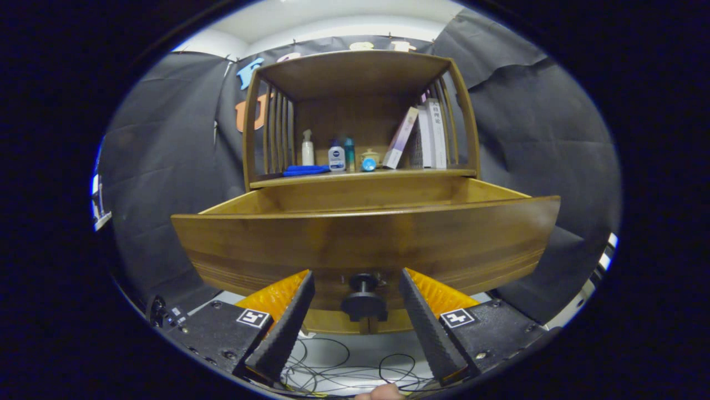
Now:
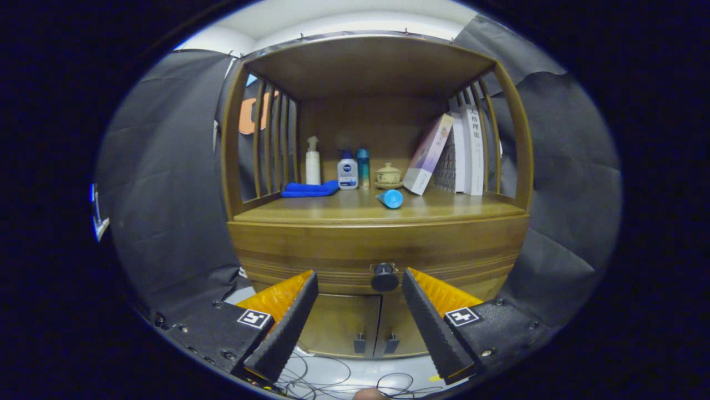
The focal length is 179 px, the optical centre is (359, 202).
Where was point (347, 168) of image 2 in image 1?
[336, 153]
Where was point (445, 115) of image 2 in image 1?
[411, 108]
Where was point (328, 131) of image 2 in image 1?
[320, 125]
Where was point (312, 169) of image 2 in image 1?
[307, 156]
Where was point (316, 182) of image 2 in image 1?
[311, 165]
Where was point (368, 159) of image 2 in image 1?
[353, 147]
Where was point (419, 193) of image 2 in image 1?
[393, 167]
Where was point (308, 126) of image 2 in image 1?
[303, 122]
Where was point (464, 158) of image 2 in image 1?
[429, 140]
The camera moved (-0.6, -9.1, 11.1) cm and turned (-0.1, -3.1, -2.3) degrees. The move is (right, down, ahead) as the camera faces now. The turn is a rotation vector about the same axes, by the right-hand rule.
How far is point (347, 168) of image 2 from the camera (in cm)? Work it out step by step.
Match in image 1: (336, 153)
Lens distortion: too large to triangulate
Depth ~ 52.5 cm
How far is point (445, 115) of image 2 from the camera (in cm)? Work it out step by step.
Match in image 1: (411, 108)
Lens distortion: too large to triangulate
Depth ~ 35.2 cm
